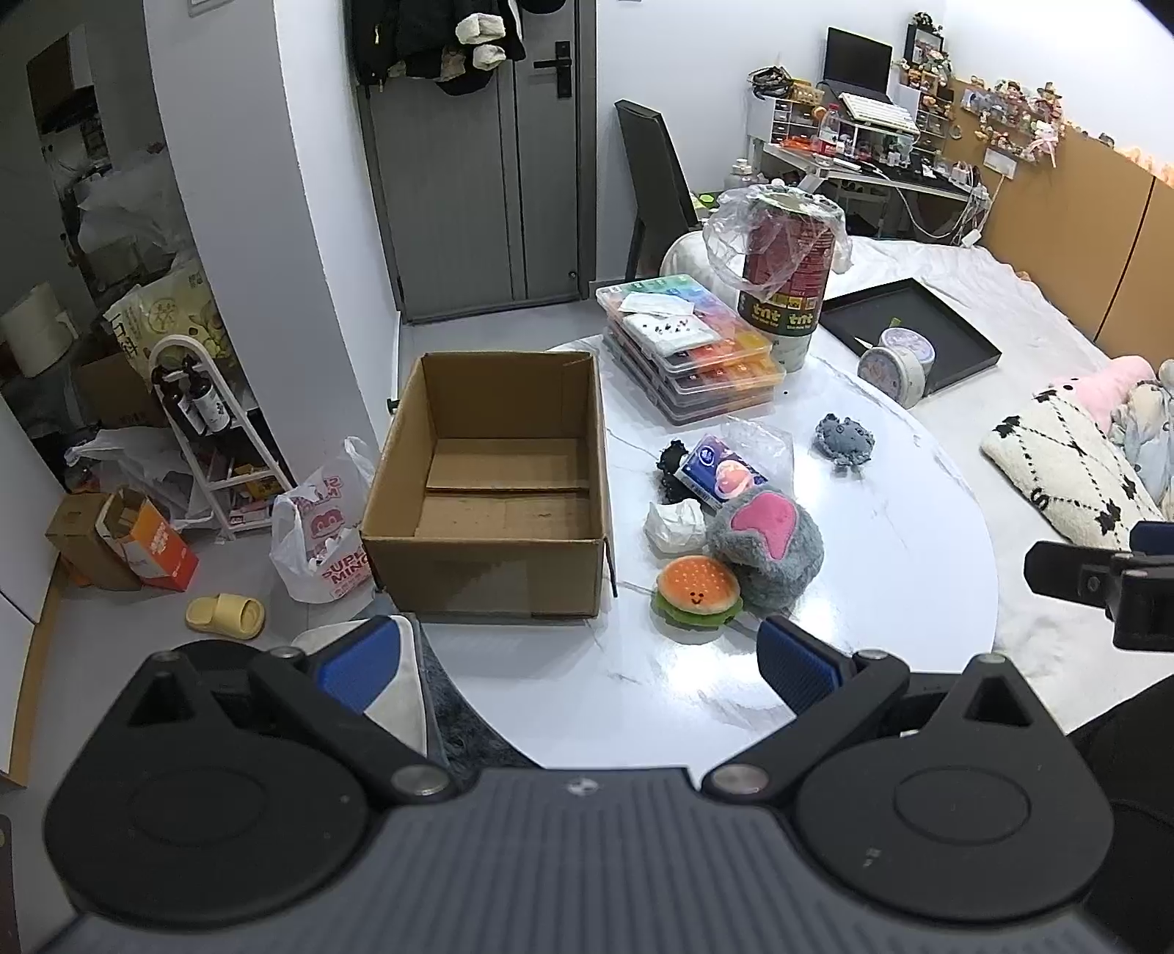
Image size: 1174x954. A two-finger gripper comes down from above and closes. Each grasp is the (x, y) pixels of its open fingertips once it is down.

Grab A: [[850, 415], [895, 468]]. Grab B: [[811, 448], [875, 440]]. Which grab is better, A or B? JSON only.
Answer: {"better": "B", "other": "slips"}

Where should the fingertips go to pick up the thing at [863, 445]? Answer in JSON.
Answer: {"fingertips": [[806, 429], [880, 456]]}

